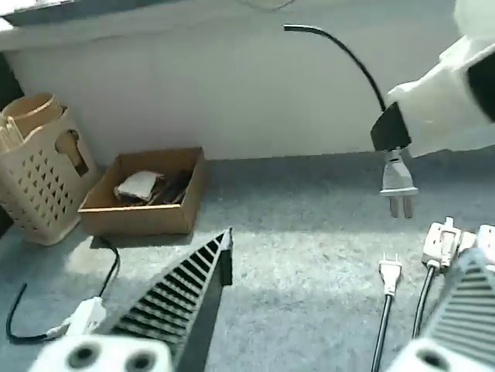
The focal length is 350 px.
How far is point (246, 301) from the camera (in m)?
0.379
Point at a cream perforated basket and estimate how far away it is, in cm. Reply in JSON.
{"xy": [39, 178], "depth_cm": 47.6}
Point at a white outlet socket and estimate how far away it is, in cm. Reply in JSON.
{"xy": [442, 242], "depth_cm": 36.9}
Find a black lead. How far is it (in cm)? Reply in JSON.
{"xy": [116, 268], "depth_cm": 44.6}
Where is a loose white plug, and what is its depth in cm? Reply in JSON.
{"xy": [388, 273], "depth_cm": 36.9}
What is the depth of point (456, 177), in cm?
48.5
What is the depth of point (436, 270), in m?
0.369
